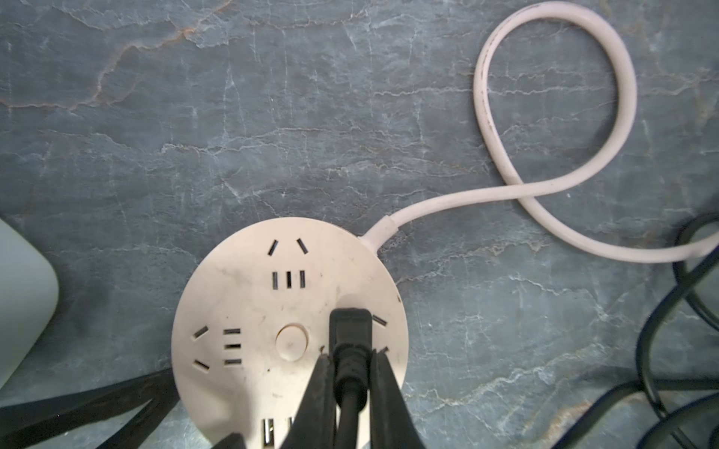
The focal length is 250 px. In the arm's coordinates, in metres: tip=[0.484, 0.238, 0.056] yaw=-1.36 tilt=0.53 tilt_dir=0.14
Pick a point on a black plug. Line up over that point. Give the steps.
Black plug: pixel (350, 326)
Spot straight below the gripper: (353, 366)
Offset right in the image: about -0.001 m
Offset up in the image: about 0.011 m
Image right, in the arm's axes = (cos(yaw), sin(yaw)) = (cos(-1.36), sin(-1.36)) = (0.209, -0.978)
Image up, in the arm's axes = (-sin(yaw), cos(yaw)) = (0.978, 0.209)
Move = offset right * image right + offset up * image up = -0.001 * (0.209, -0.978) + 0.011 * (0.978, 0.209) = (0.011, 0.003) m
New position = tip + move = (0.484, 0.238) + (0.011, 0.003) = (0.495, 0.241) m
Distance to move = sqrt(0.011^2 + 0.003^2) = 0.011 m
Lined up to begin with (within 0.02 m)? 0.011 < 0.02, so yes
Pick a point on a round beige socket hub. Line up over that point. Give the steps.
Round beige socket hub: pixel (241, 311)
Spot straight below the gripper: (353, 366)
Offset right in the image: about -0.050 m
Offset up in the image: about 0.015 m
Image right, in the arm's axes = (cos(yaw), sin(yaw)) = (cos(-1.36), sin(-1.36)) = (0.209, -0.978)
Image up, in the arm's axes = (-sin(yaw), cos(yaw)) = (0.978, 0.209)
Move = offset right * image right + offset up * image up = -0.050 * (0.209, -0.978) + 0.015 * (0.978, 0.209) = (0.004, 0.052) m
New position = tip + move = (0.484, 0.238) + (0.004, 0.052) = (0.488, 0.290) m
Distance to move = sqrt(0.004^2 + 0.052^2) = 0.052 m
Lined up to begin with (within 0.02 m)? 0.052 >= 0.02, so no
